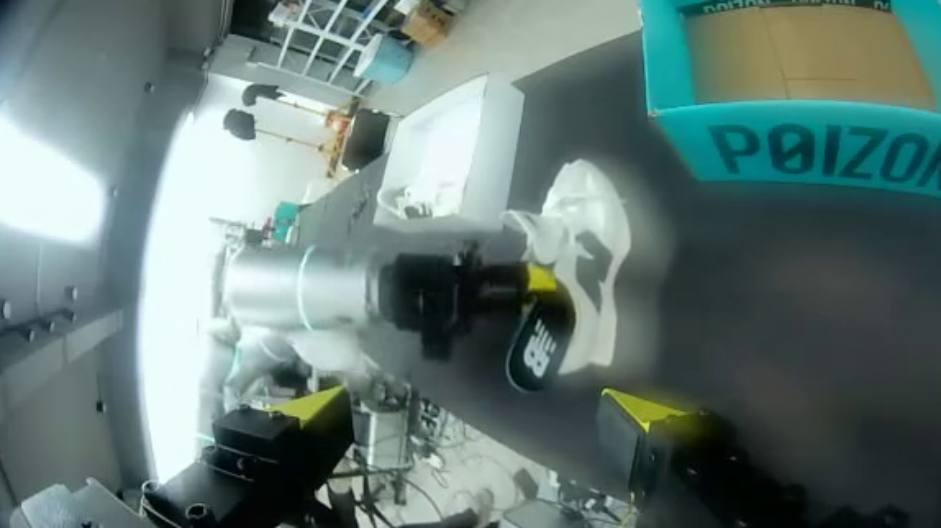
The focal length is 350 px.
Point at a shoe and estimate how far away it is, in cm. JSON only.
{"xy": [579, 236], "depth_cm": 41.5}
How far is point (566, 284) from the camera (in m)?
0.397
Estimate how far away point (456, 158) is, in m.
0.738
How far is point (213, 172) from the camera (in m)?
3.384
